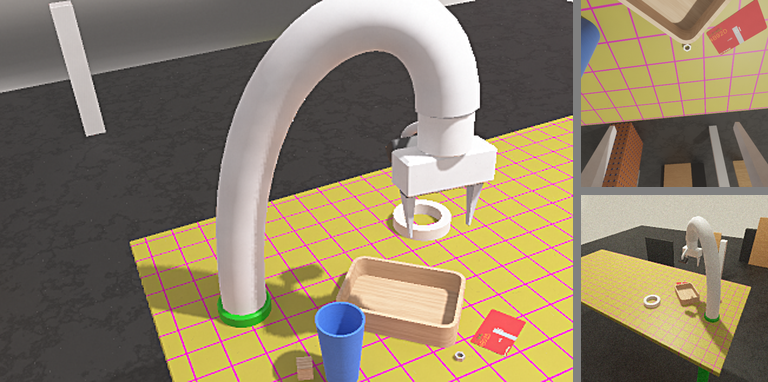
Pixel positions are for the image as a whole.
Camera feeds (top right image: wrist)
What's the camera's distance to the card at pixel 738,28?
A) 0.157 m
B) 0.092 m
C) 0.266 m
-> C)
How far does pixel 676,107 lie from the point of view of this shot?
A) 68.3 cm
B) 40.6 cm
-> B)
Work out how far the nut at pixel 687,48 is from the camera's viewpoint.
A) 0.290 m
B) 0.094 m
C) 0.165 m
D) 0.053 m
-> A)
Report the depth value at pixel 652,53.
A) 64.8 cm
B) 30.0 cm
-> B)
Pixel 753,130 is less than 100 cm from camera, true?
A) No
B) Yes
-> A)
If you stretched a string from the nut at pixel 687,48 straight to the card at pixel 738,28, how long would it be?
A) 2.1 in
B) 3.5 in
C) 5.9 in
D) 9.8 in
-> B)
